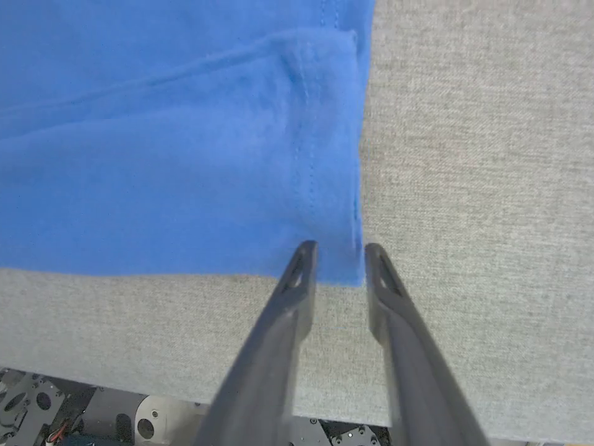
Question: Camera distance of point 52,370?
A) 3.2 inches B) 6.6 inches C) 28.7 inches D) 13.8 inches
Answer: B

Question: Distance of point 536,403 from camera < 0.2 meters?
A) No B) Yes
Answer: B

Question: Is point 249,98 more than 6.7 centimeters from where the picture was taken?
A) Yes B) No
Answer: A

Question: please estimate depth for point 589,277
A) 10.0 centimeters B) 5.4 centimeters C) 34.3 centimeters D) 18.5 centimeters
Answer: A

